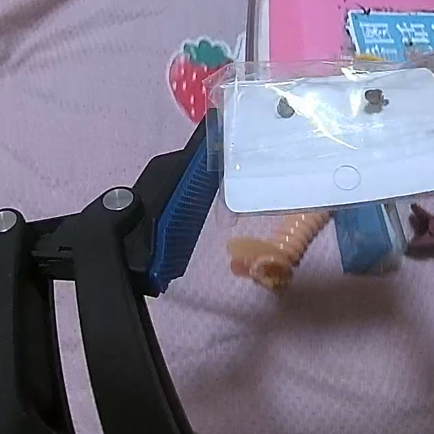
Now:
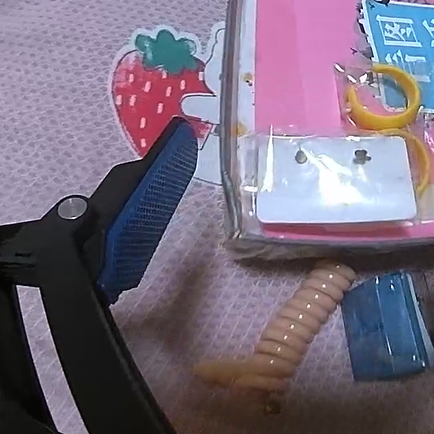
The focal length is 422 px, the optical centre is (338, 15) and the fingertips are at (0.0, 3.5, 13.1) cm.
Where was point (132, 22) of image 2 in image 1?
[181, 35]
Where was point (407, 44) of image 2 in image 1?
[383, 41]
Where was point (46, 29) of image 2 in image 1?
[117, 42]
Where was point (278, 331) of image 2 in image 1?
[286, 227]
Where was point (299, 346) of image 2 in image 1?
[303, 241]
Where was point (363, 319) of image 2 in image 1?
[347, 224]
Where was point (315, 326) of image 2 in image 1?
[314, 229]
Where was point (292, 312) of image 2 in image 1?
[297, 217]
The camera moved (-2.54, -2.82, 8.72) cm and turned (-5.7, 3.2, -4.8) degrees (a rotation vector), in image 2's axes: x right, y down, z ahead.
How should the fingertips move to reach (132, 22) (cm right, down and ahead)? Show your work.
Same point in image 1: (181, 35)
Lens distortion: large, but it has little effect on this depth
With the camera's turn undone = (181, 35) rotated by (5.7, -3.2, 4.8) degrees = (154, -22)
Disparity in y = -22 − 22 = -44 px
Pixels from centre = -22 − 15 = -37 px
Depth = (focal length × move down − pixels from centre × move ahead) ÷ disparity = (422 × (-2.82) − (-37) × 8.72) ÷ (-44) = (-1190.04 − (-322.64)) ÷ (-44) = -867.4 ÷ (-44) = 19.7 cm
Right of the camera ≈ -10.5 cm
Down from the camera ≈ 0.3 cm
From the fingertips = (right, down, depth) − fingertips = (-10.5, 0.3, 19.7) − (0.0, 3.5, 13.1) = (-10.5, -3.2, 6.6) cm
Between the fingers? no
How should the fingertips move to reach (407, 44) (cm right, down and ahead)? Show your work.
Same point in image 1: (383, 41)
Lens distortion: small
With the camera's turn undone = (383, 41) rotated by (5.7, -3.2, 4.8) degrees = (359, 2)
Disparity in x = 359 − 407 = -48 px
Pixels from centre = 359 − 338 = 21 px
Depth = (focal length × move right − pixels from centre × move ahead) ÷ disparity = (422 × (-2.54) − 21 × 8.72) ÷ (-48) = (-1071.88 − 183.12) ÷ (-48) = -1255 ÷ (-48) = 26.1 cm
Right of the camera = (x − centre x) × depth ÷ focal length = (407 − 338) × 26.1 ÷ 422 = 4.3 cm
Down from the camera = (y − centre y) × depth ÷ focal length = (44 − 15) × 26.1 ÷ 422 = 1.8 cm
From the fingertips = (right, down, depth) − fingertips = (4.3, 1.8, 26.1) − (0.0, 3.5, 13.1) = (4.3, -1.7, 13.0) cm
Between the fingers? no
